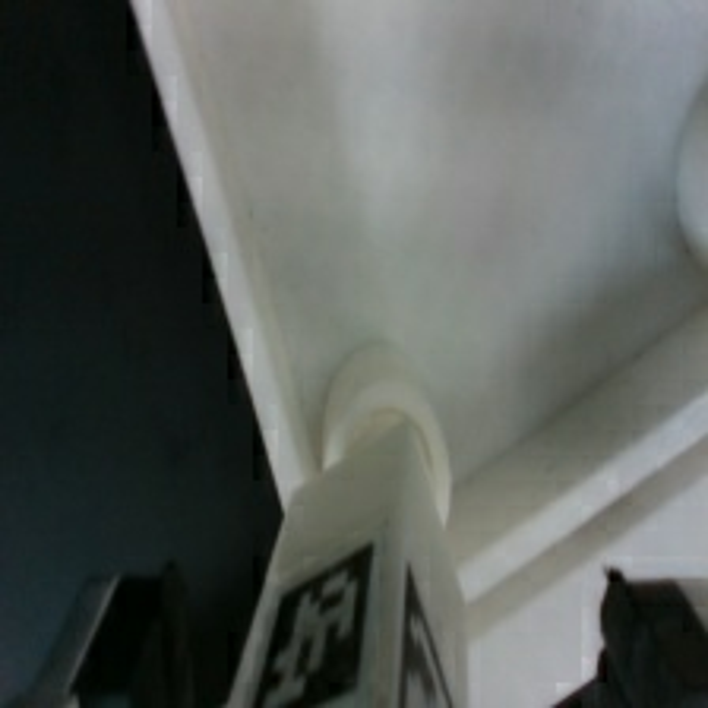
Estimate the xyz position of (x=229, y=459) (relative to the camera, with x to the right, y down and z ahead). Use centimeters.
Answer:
(-4.1, 2.0, 15.6)

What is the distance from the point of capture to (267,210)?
0.146 m

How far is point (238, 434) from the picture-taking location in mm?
155

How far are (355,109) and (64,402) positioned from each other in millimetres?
100

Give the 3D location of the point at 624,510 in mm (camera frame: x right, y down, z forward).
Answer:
(72, 25, 137)

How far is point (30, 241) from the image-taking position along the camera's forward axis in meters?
0.144

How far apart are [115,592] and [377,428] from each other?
0.223ft

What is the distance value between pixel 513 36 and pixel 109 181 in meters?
0.119

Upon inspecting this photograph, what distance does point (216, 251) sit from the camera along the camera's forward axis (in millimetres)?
119

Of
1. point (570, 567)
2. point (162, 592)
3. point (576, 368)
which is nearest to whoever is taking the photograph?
point (162, 592)

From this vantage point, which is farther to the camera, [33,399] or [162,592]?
[33,399]

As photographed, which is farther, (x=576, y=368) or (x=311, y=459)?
(x=576, y=368)

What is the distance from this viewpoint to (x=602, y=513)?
0.449 feet

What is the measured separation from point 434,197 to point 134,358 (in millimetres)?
94

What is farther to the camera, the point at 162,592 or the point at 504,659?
the point at 504,659

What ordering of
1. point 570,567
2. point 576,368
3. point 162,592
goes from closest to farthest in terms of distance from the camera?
point 162,592, point 570,567, point 576,368

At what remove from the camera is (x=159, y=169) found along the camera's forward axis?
0.144m

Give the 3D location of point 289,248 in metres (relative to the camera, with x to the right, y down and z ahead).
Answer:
(-0.021, -0.017, 0.148)

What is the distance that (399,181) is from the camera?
14.8cm

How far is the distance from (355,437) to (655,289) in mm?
101

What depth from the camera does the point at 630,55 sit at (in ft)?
0.485

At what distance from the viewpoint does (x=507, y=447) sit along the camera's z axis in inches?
6.36

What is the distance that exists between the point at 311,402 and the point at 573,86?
9.5cm
